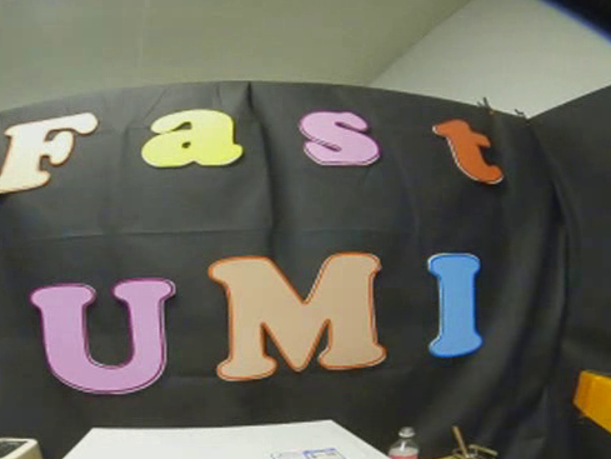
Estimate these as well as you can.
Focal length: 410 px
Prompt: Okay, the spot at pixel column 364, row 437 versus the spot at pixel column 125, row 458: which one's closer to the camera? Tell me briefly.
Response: The spot at pixel column 125, row 458 is nearer the lens.

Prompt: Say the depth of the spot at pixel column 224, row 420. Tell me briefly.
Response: 66.7 centimetres or so.

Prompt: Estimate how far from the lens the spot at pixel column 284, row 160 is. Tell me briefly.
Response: 87.8 centimetres or so.

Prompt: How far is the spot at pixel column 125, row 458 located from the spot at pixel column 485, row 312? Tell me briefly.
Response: Just about 81.1 centimetres.

